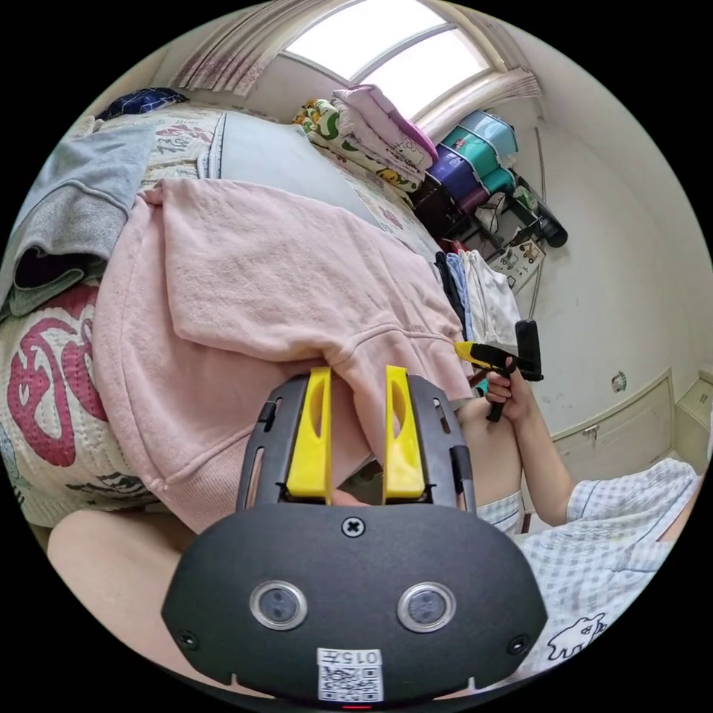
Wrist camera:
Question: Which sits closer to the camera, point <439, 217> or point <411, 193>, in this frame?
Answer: point <411, 193>

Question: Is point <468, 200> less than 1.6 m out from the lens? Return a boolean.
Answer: false

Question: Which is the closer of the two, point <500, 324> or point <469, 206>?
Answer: point <500, 324>

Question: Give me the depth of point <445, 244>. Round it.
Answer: 2.5 m

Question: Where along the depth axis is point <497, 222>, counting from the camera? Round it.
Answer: 2.1 m

